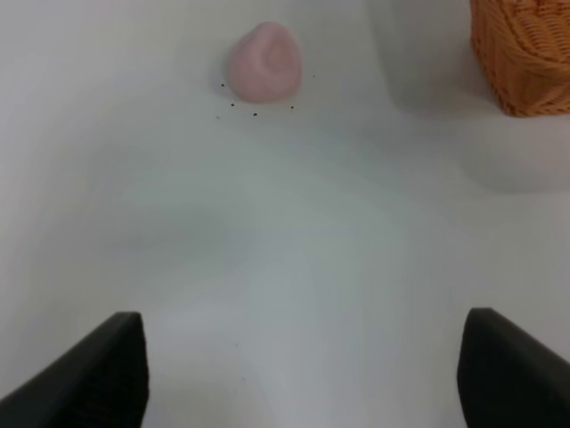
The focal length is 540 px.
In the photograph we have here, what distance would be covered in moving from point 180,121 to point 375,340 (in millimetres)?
243

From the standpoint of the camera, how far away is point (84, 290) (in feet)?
1.25

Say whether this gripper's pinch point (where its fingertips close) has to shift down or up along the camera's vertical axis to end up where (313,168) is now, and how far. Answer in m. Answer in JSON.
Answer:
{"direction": "up", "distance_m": 0.071}

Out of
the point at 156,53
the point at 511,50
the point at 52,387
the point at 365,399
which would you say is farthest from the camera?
the point at 156,53

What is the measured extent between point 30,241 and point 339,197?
0.23 metres

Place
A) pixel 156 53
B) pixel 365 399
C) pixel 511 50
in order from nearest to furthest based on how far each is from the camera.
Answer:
1. pixel 365 399
2. pixel 511 50
3. pixel 156 53

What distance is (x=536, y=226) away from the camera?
426mm

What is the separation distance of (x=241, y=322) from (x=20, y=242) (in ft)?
0.57

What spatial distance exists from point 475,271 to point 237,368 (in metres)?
0.19

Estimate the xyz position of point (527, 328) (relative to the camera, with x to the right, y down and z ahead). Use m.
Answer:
(0.167, 0.078, 0.382)

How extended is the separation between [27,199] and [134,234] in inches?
3.49

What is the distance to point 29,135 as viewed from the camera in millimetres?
447

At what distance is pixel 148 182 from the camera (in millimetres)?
430

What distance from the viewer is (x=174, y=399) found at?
34.6 cm

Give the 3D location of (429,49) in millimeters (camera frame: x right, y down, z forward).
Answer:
(134, -160, 520)

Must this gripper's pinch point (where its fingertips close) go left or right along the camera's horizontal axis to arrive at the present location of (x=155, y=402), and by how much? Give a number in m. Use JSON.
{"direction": "left", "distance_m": 0.031}

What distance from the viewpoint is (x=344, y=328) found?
376 mm

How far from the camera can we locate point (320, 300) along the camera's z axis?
15.19 inches

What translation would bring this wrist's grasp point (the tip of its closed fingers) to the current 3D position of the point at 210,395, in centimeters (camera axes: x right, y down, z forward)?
(-5.4, 8.4, 22.5)

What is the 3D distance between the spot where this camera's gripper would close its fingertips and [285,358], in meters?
0.25

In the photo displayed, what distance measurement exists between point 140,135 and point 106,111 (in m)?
0.04

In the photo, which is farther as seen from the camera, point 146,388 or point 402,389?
point 402,389

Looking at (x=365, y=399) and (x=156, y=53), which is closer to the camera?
(x=365, y=399)

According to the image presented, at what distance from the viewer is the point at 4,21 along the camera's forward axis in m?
0.51

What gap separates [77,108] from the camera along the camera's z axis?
0.46 m

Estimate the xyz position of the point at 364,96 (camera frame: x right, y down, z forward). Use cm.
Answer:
(6.7, -10.8, 48.6)
